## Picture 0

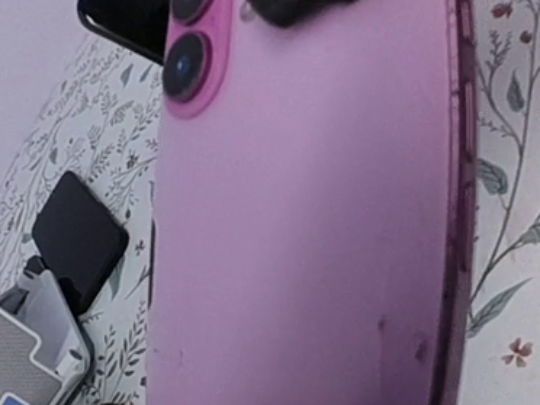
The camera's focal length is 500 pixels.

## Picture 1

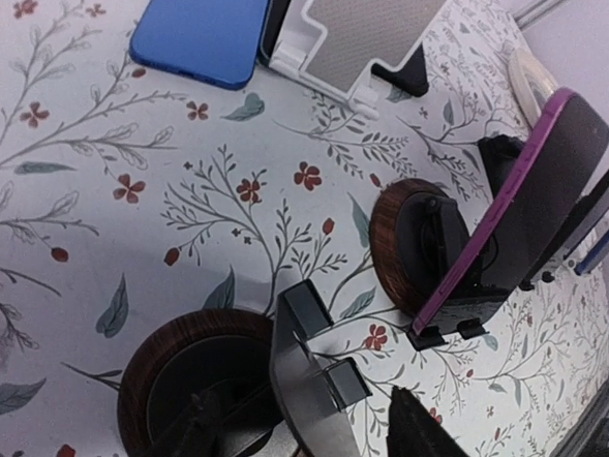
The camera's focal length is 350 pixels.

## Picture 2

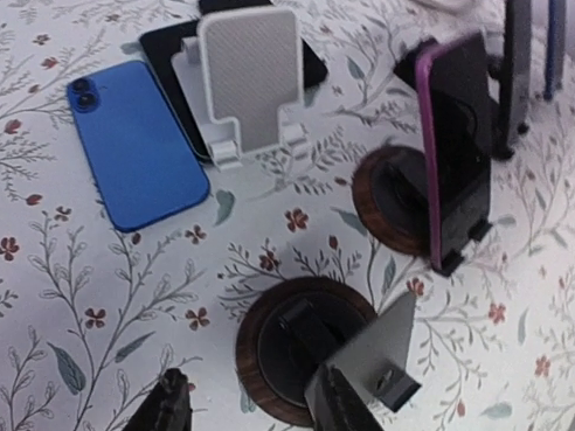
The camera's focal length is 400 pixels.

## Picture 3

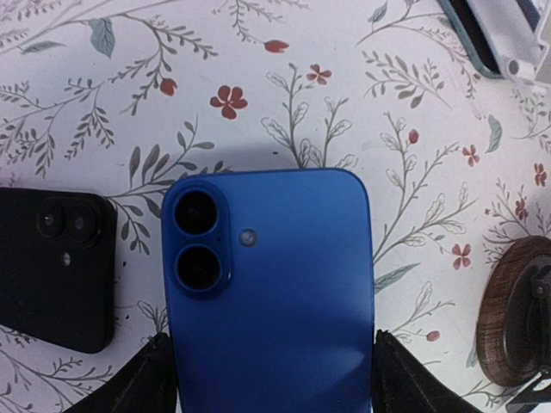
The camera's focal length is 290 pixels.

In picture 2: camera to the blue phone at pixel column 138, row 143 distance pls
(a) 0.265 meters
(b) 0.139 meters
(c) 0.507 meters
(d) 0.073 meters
a

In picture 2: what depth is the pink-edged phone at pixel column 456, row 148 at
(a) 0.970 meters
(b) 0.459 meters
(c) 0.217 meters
c

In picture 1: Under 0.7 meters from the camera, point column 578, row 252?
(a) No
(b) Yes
b

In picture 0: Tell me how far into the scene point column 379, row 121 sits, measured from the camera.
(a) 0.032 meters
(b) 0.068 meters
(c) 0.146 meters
b

